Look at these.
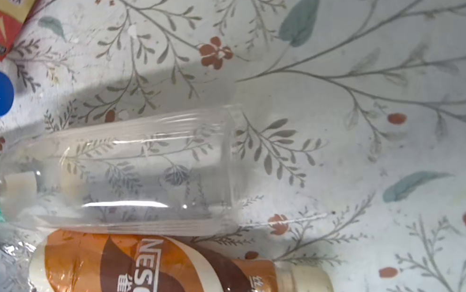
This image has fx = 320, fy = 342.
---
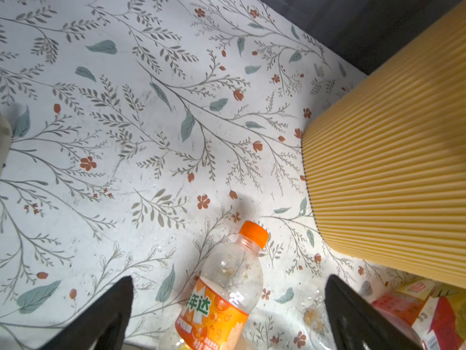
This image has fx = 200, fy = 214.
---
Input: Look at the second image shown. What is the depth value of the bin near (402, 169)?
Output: ~0.166 metres
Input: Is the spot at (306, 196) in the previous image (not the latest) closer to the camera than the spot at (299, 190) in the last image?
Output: yep
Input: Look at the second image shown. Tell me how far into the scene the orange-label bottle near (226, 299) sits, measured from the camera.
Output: ~0.171 metres
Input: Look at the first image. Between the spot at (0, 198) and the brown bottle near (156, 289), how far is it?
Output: ~0.111 metres
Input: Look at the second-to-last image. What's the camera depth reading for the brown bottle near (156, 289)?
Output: ~0.150 metres
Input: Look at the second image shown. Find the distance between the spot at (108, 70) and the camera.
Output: ~0.228 metres
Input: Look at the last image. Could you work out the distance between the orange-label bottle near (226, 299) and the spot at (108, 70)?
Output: ~0.264 metres
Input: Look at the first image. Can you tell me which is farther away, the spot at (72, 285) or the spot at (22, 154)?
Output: the spot at (22, 154)
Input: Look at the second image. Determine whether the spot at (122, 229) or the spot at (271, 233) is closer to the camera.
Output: the spot at (122, 229)
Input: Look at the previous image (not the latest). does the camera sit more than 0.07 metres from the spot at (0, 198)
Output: yep
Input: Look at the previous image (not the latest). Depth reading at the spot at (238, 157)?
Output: ~0.202 metres
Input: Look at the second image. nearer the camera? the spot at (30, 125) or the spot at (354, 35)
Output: the spot at (30, 125)
